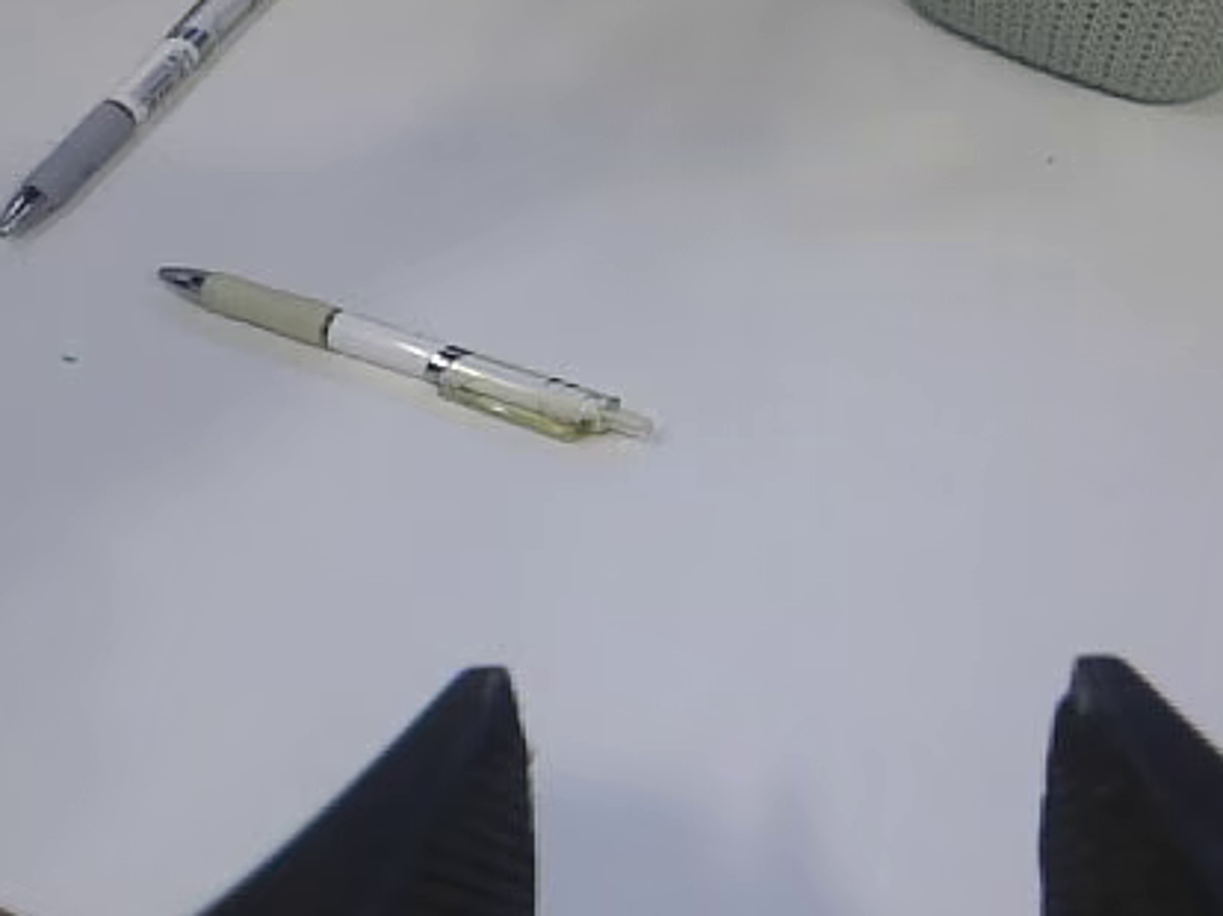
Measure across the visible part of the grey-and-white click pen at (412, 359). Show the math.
Physical size ≈ 14.7 cm
Opposite edges: (162, 276), (641, 436)
Size in pixels = √((641 − 162)² + (436 − 276)²) = 505 px
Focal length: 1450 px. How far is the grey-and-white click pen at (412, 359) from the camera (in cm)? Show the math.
Depth = focal length × physical size ÷ size in pixels = 1450 × 14.7 ÷ 505 = 42.2 cm
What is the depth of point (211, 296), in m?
0.41
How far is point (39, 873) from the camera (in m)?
0.32
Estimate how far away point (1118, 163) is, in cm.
48.3
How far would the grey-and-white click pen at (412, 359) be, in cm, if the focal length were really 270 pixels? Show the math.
Depth = focal length × physical size ÷ size in pixels = 270 × 14.7 ÷ 505 = 7.9 cm
